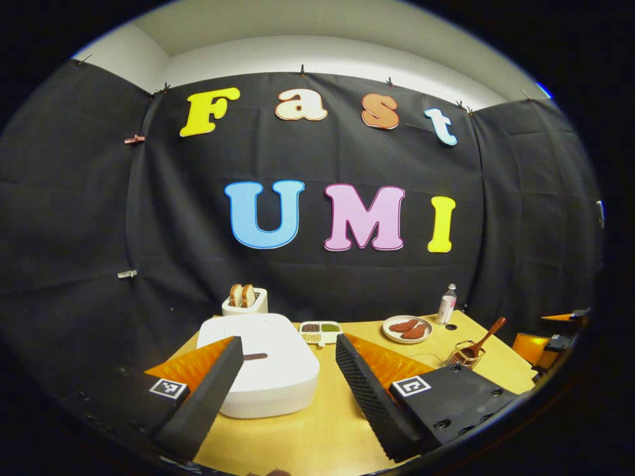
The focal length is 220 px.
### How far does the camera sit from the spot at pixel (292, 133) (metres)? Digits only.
0.813

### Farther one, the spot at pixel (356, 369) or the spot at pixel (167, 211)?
spot at pixel (167, 211)

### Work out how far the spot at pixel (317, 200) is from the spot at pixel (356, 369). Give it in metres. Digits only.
0.781

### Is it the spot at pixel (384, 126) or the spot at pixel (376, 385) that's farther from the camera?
spot at pixel (384, 126)

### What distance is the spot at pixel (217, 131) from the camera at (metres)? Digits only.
0.772

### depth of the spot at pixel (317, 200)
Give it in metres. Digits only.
0.836

